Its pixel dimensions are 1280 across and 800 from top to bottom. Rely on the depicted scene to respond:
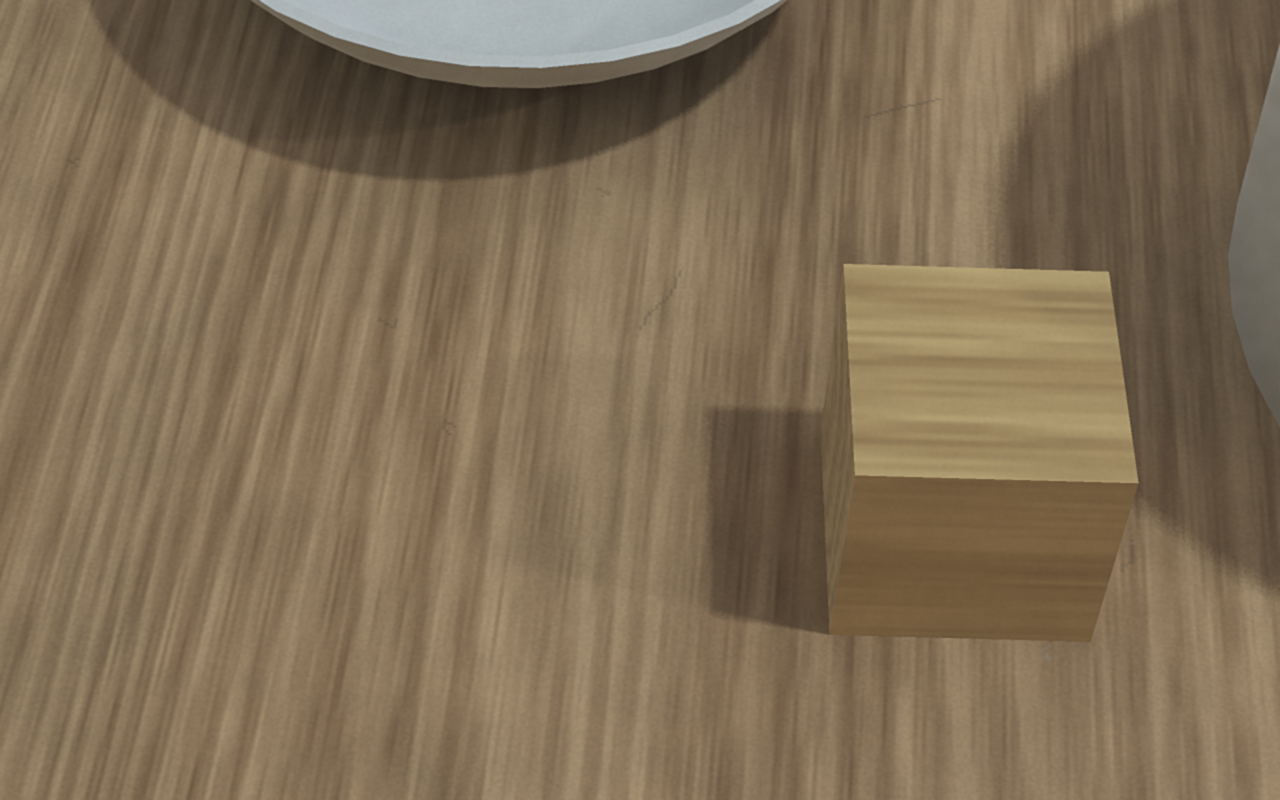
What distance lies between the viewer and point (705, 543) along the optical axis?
1.469 ft

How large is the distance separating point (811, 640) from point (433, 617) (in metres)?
0.064

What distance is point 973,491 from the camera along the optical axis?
40.5 centimetres

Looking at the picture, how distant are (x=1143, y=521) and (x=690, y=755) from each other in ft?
0.309

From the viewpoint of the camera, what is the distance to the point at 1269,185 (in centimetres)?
45.8

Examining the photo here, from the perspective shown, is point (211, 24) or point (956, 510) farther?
point (211, 24)

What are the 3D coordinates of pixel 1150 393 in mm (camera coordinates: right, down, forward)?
(93, -1, 472)

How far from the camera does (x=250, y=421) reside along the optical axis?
46.1 centimetres

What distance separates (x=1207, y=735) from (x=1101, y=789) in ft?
0.071

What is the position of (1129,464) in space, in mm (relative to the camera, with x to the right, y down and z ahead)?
(77, 10, 405)

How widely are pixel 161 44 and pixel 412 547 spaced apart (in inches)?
5.37

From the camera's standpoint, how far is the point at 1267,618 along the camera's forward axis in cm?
44.2

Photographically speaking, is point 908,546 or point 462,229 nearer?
point 908,546

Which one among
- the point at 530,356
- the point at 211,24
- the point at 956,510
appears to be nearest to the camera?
the point at 956,510

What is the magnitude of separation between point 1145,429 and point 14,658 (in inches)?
7.97

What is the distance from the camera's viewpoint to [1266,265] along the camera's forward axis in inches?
18.20

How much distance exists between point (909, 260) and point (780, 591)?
0.082m

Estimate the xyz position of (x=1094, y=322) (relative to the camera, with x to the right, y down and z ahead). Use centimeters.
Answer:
(7.5, -1.3, 42.4)

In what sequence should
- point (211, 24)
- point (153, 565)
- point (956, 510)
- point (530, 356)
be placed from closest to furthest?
point (956, 510) < point (153, 565) < point (530, 356) < point (211, 24)

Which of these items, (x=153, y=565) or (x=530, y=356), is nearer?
(x=153, y=565)

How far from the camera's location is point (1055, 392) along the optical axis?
0.414 metres

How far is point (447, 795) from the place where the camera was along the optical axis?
41.5 cm

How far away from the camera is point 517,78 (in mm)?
478
